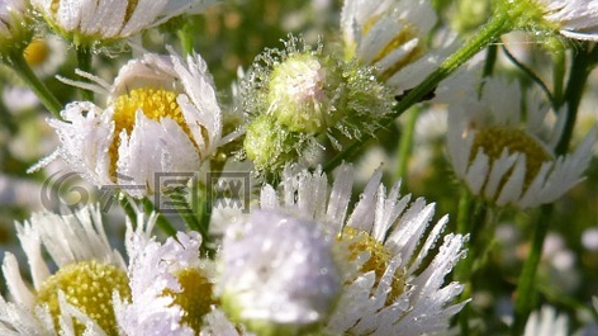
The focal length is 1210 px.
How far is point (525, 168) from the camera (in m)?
0.106
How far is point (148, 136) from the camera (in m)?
0.093
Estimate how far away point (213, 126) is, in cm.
9.6
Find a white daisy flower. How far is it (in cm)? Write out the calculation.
Pixel: (376, 254)
Opposite edges: (298, 170), (445, 327)
Size in the image = √((445 − 298)² + (327 − 170)²) = 215 px
Actual size ≈ 1.6 cm
Depth = focal length × actual size / size in the image = 1210 × 1.6 / 215 = 9.0 cm
